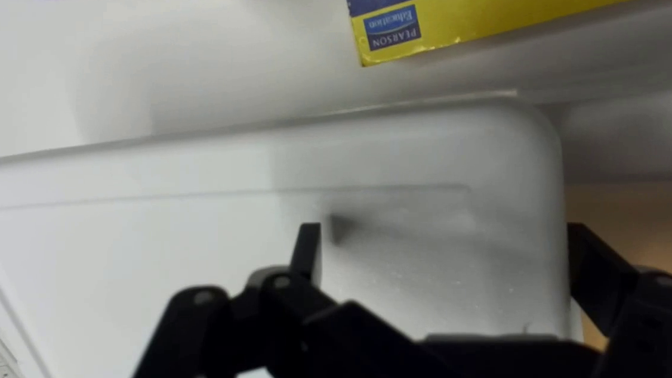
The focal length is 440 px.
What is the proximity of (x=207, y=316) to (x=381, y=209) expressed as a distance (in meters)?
0.07

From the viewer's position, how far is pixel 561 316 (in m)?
0.14

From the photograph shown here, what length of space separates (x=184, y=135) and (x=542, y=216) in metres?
0.14

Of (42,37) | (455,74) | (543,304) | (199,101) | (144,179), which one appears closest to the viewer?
(543,304)

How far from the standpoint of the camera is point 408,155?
0.14m

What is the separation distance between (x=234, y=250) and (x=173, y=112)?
0.17m

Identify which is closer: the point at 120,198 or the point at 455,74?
the point at 120,198

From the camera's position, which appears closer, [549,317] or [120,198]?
[549,317]

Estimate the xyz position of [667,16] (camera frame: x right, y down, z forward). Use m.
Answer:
(0.145, -0.076, 0.186)

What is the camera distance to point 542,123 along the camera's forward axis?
0.13 m

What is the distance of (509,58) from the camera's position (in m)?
0.22

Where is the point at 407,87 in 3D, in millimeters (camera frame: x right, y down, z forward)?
(40, -57, 243)

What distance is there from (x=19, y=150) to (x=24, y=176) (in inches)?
9.18

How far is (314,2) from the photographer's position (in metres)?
0.24

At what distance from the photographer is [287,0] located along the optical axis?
25.1 centimetres

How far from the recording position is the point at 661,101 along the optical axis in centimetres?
19.9

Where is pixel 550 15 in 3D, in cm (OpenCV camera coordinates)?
(8.6, -7.0, 17.3)

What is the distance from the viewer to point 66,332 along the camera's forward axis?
249 mm

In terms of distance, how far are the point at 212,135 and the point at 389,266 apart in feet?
0.27

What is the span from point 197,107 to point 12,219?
126 millimetres

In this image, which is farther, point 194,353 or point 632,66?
point 632,66

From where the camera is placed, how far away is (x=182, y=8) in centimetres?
28.1

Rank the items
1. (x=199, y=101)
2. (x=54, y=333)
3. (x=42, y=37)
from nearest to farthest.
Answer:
(x=54, y=333)
(x=199, y=101)
(x=42, y=37)
